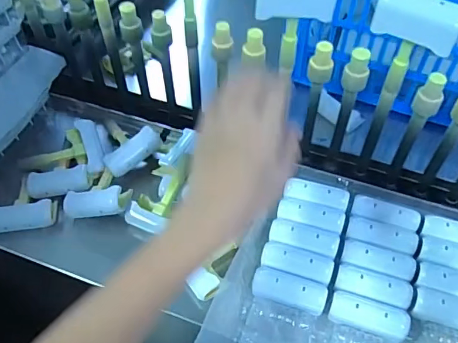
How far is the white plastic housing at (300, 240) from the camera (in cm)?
50.1
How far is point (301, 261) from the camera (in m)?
0.477
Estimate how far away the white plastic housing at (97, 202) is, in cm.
53.5
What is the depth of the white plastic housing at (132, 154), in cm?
58.7
